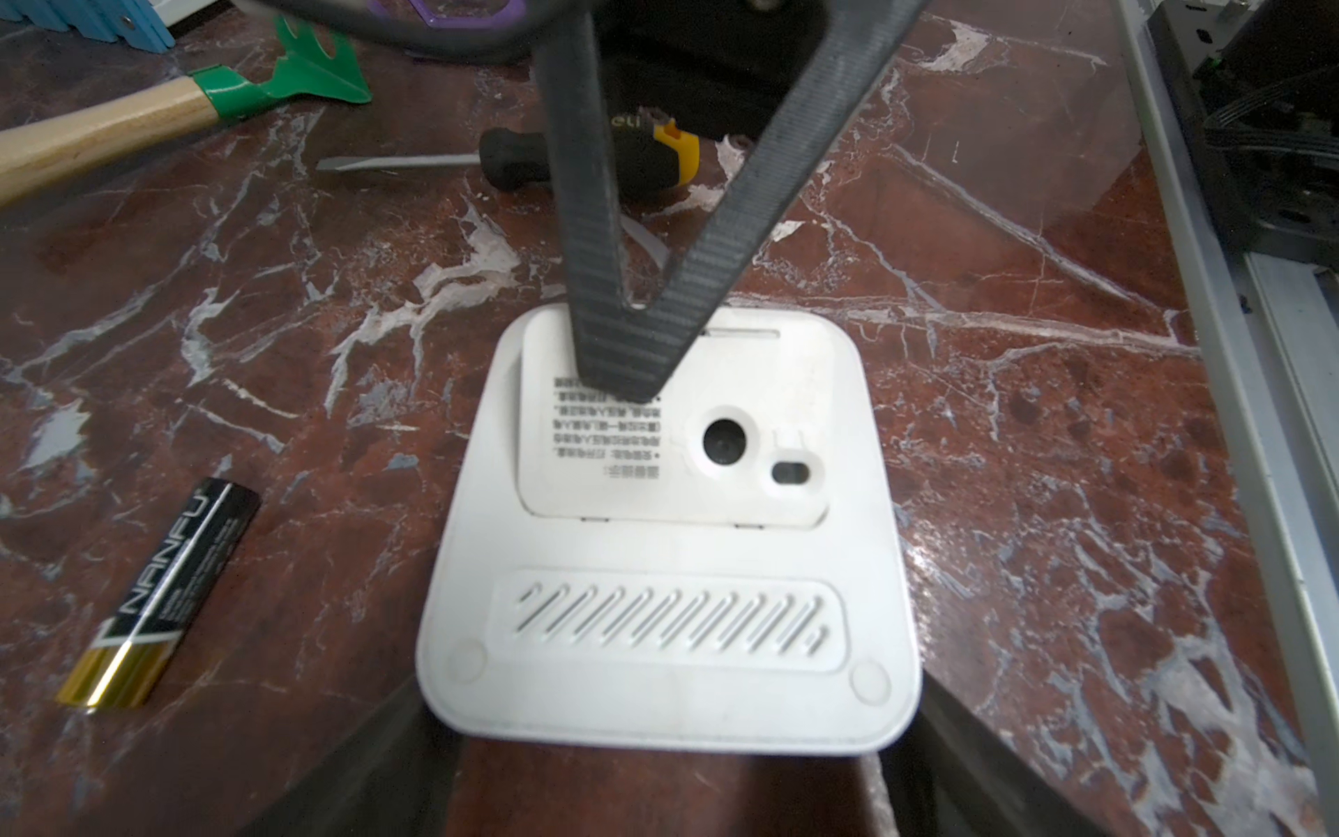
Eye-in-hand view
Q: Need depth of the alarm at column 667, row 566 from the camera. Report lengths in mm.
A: 80 millimetres
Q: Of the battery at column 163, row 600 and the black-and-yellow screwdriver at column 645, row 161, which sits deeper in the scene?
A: the black-and-yellow screwdriver
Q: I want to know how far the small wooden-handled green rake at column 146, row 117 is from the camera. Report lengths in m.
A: 0.196 metres
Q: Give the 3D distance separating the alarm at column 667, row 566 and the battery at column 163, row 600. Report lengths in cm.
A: 12.1 centimetres
